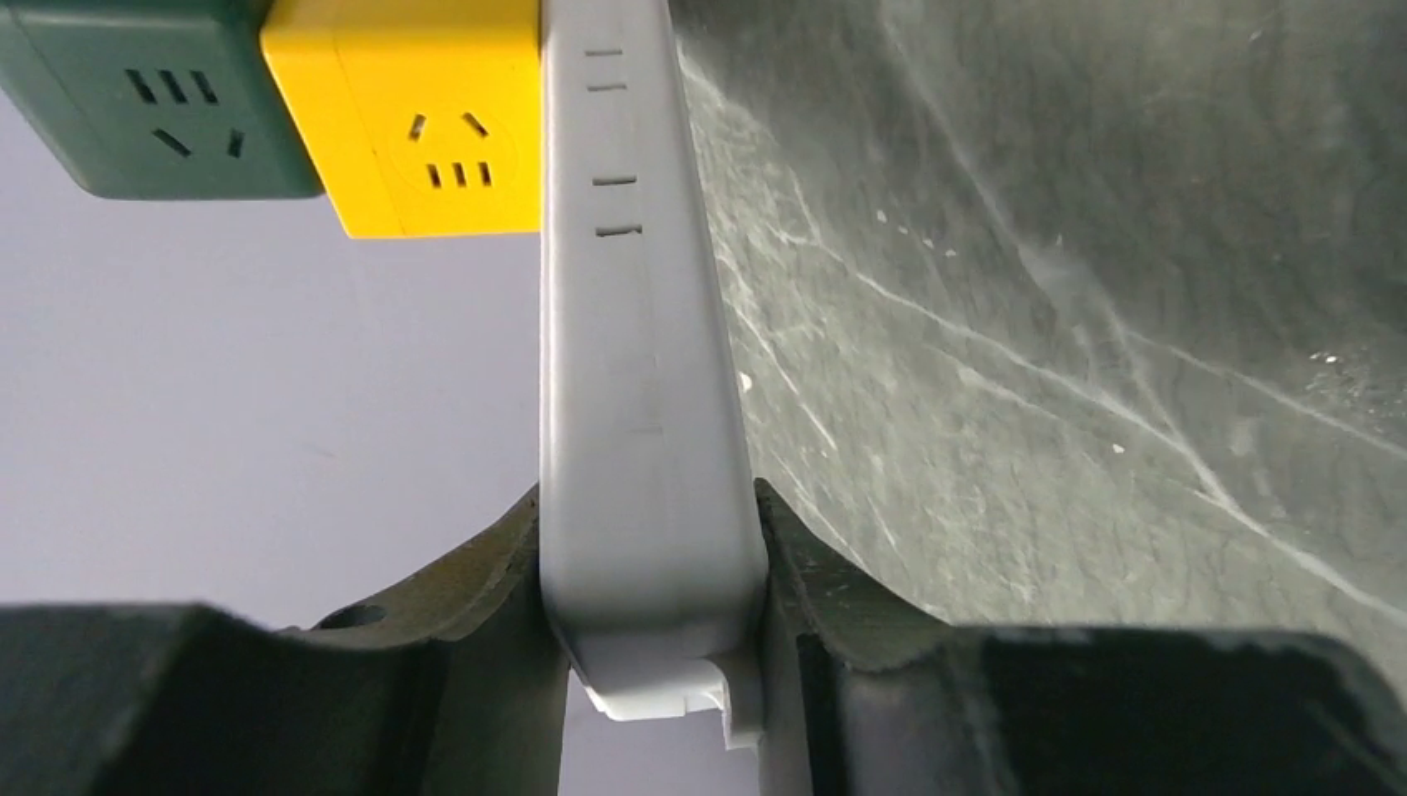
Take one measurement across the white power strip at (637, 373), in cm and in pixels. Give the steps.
Physical span ~ 3.2 cm
Edge pixels: (541, 373), (734, 373)
Span in the image = 734 - 541 = 193 px
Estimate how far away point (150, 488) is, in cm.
48.1
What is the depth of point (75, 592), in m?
0.476
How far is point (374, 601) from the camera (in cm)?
8.2
